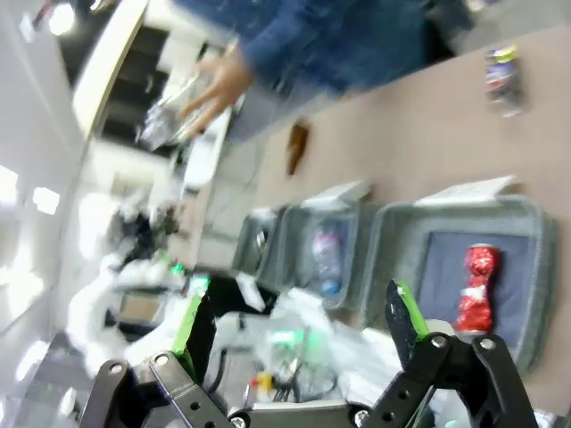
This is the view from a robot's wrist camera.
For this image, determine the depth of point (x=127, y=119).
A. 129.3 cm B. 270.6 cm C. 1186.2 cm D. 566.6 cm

D

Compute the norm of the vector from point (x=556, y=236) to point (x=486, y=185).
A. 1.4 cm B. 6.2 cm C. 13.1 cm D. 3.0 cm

C

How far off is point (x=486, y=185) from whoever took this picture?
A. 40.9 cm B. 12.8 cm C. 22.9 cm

A

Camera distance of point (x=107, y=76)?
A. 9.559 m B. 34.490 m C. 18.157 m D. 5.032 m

D

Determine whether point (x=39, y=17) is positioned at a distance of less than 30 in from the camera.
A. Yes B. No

B

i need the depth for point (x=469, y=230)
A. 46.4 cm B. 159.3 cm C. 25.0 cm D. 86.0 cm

A

